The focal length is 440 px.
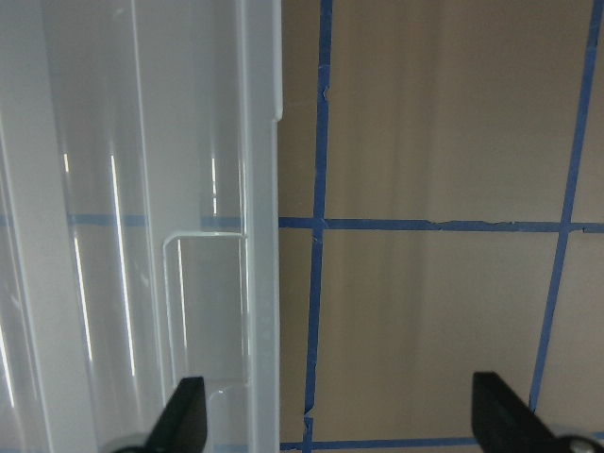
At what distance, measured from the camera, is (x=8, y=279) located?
395 mm

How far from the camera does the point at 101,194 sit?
383 mm

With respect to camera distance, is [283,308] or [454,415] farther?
[454,415]

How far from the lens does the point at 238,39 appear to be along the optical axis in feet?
1.19

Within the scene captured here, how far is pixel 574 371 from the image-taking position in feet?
1.53

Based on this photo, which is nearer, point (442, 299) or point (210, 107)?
point (210, 107)

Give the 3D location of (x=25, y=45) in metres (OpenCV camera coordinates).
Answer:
(-0.223, -0.145, 0.349)

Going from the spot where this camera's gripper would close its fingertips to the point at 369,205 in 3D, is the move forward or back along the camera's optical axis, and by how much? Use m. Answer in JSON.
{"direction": "forward", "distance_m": 0.245}

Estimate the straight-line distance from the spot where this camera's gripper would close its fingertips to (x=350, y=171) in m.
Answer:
0.26

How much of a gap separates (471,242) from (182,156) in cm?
28.0

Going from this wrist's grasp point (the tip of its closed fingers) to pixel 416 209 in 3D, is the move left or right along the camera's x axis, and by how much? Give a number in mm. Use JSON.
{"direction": "right", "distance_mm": 93}

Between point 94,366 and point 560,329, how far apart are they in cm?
46.9

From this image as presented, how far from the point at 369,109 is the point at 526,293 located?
24.4 cm

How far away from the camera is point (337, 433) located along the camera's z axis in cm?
46.3

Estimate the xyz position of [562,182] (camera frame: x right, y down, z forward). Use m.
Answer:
(0.245, -0.042, 0.414)

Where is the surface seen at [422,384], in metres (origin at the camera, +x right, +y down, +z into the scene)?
(0.123, 0.164, 0.456)

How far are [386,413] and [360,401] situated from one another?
3.2 cm

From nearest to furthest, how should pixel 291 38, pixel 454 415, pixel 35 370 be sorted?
pixel 291 38, pixel 35 370, pixel 454 415

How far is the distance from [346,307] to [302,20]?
0.857 feet

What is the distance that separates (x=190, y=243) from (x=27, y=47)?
0.20m

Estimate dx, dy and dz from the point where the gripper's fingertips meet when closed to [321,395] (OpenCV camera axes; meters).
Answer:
(0.006, 0.116, 0.290)

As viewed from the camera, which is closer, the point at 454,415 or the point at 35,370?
the point at 35,370

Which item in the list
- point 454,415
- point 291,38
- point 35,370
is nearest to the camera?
point 291,38

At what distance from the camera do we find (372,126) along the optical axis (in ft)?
1.27

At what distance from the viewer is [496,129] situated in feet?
1.30

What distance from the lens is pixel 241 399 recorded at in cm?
44.4

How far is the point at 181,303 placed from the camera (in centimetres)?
41.4
